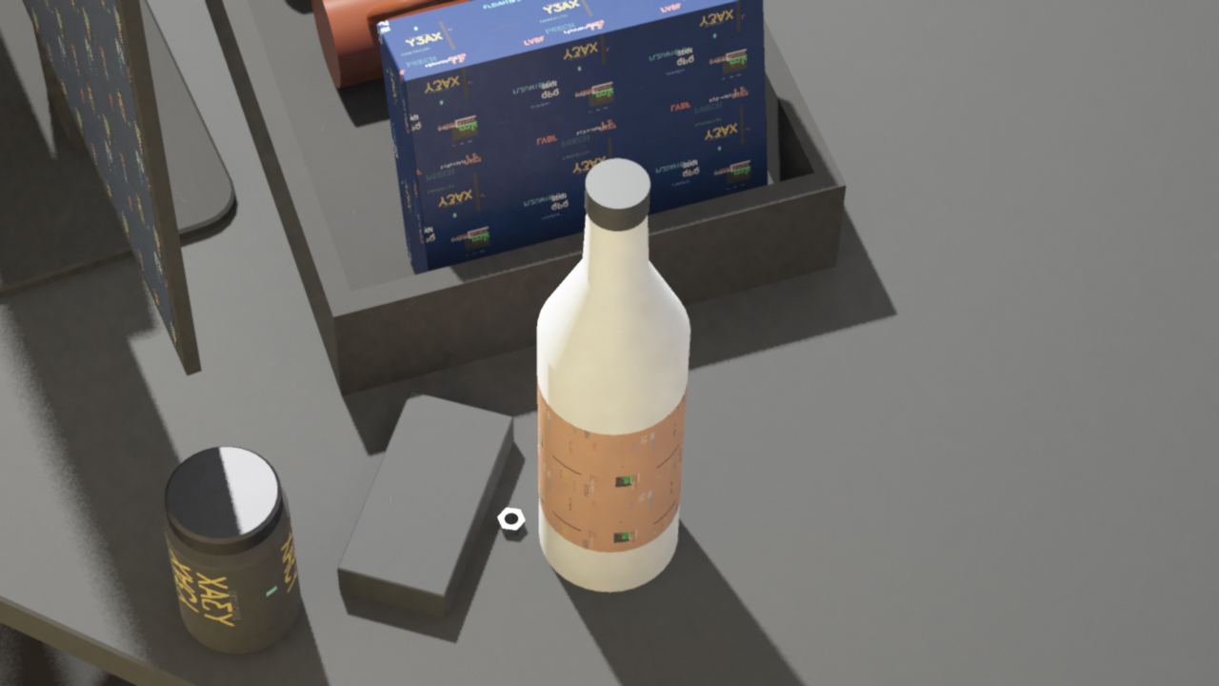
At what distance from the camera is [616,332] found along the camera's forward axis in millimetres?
1409

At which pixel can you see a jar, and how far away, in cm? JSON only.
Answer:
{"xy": [231, 550], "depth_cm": 146.7}

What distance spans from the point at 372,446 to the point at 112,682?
2.702 feet

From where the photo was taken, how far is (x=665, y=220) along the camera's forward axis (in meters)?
1.63

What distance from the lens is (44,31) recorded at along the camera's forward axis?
5.200 feet

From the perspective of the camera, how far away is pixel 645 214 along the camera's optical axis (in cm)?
136.3

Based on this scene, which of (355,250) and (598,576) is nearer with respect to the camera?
(598,576)

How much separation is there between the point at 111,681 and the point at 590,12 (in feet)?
3.25

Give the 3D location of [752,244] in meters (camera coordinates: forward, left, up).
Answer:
(1.665, -0.082, 0.056)

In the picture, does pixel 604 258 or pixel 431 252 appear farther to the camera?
pixel 431 252

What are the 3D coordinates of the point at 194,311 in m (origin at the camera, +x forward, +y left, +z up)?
(1.684, 0.239, 0.018)

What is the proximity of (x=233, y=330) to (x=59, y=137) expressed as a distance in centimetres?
17.6

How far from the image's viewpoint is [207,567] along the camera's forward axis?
147.6 centimetres

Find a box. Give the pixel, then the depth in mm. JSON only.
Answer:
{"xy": [566, 109], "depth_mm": 1599}

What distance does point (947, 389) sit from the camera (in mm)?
1659

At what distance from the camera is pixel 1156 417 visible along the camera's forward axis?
5.412ft

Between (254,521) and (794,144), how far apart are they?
40.9cm

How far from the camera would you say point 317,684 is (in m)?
1.54

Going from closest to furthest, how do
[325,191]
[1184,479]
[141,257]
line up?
1. [141,257]
2. [1184,479]
3. [325,191]
